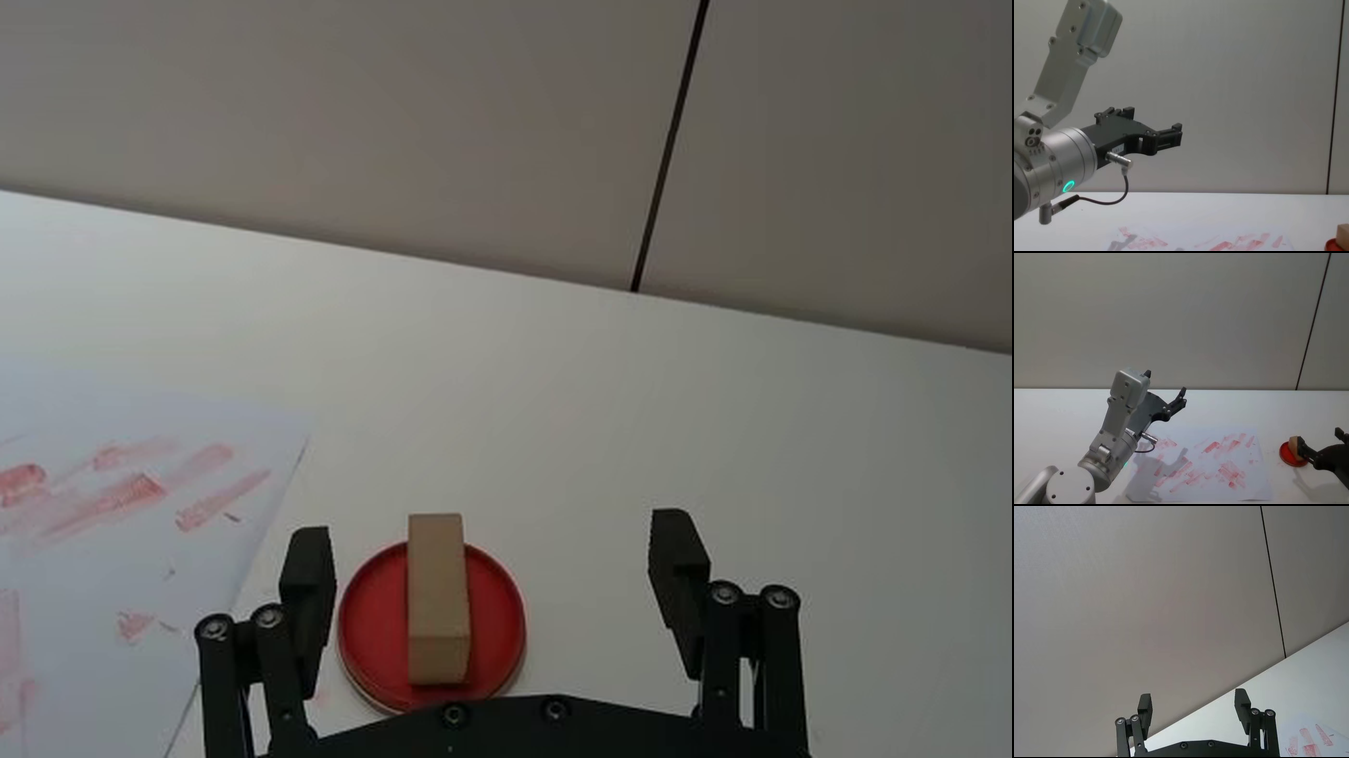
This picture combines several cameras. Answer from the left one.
Q: What's the span of the stamp at x=439, y=597 along its longest direction? Reply in plain English.
A: Maybe 2.1 inches.
Q: Which is nearest the camera out of the stamp at x=439, y=597 and the paper at x=32, y=537? Reply in plain English.
A: Looks like the stamp.
Q: how far apart the stamp at x=439, y=597 and the paper at x=32, y=537
Reply in plain English.
A: Roughly 6.4 inches in a straight line.
Q: Give your best guess for how wide the stamp at x=439, y=597 is. Reply in plain English.
A: 0.8 inches, roughly.
